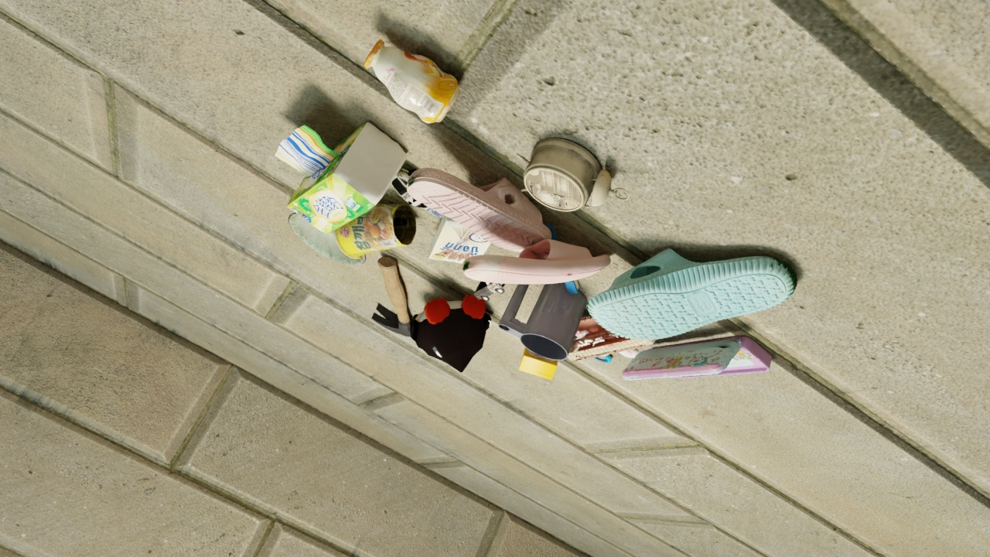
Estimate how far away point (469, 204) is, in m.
0.947
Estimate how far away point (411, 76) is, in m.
0.788
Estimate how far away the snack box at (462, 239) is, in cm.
111.1
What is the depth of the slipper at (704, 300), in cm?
95.6
